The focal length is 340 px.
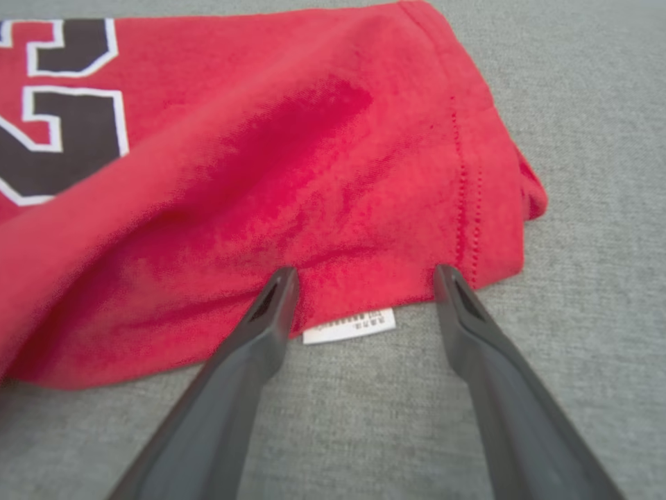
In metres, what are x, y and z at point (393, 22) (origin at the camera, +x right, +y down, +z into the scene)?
(0.025, -0.092, 0.136)

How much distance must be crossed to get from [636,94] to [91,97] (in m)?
0.230

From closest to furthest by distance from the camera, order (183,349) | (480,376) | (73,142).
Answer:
(480,376)
(183,349)
(73,142)

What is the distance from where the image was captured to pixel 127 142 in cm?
11.9

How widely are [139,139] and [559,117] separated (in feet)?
0.540

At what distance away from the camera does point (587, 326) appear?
0.093 metres

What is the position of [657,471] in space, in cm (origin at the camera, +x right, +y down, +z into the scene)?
(7.9, 5.4, 7.5)

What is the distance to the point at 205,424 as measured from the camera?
62 mm

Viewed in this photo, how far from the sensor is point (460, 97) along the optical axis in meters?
0.125

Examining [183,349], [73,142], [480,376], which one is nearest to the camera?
[480,376]

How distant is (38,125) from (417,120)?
127 millimetres

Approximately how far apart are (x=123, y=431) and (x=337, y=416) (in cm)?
5.3

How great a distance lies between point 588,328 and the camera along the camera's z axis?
93 mm

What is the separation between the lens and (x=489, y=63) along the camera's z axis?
0.160 metres

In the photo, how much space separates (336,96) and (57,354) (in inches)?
4.50

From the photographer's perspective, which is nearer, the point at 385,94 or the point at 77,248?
the point at 77,248

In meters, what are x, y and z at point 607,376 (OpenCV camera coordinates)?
(0.074, 0.034, 0.086)

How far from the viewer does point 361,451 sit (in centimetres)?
8.1

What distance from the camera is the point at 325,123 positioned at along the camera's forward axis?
0.120 metres

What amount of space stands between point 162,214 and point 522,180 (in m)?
0.115

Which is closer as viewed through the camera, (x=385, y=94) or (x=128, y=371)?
(x=128, y=371)

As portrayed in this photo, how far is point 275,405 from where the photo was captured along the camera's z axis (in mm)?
87

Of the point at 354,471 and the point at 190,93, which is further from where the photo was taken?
the point at 190,93
